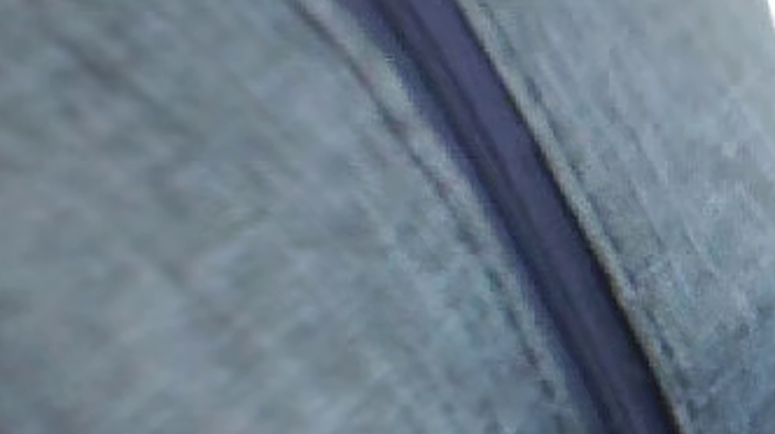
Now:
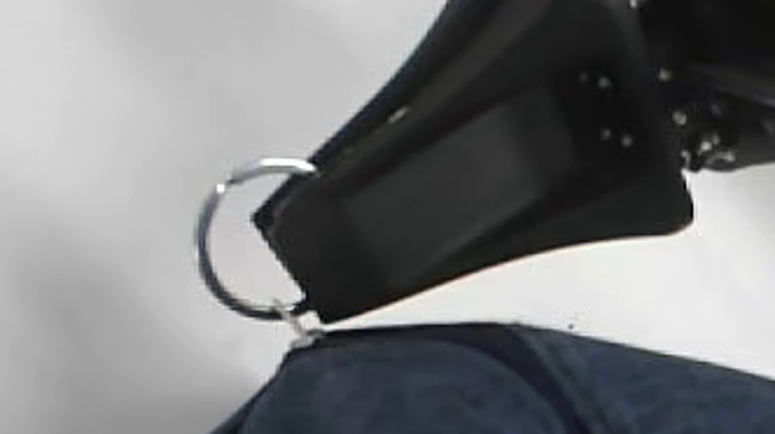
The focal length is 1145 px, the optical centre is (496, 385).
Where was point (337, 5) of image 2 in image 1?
out of view
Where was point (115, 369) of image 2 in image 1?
out of view
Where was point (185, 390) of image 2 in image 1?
out of view
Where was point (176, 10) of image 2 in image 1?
out of view
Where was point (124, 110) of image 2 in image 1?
out of view
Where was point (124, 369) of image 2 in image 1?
out of view
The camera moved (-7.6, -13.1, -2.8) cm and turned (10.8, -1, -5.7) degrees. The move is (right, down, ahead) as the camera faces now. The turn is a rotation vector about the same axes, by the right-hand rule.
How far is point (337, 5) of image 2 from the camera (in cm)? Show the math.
Match in image 1: out of view, so can't triangulate
Estimated depth ≈ 38.6 cm
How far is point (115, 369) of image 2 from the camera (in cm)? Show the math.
Match in image 1: out of view, so can't triangulate
Estimated depth ≈ 31.6 cm
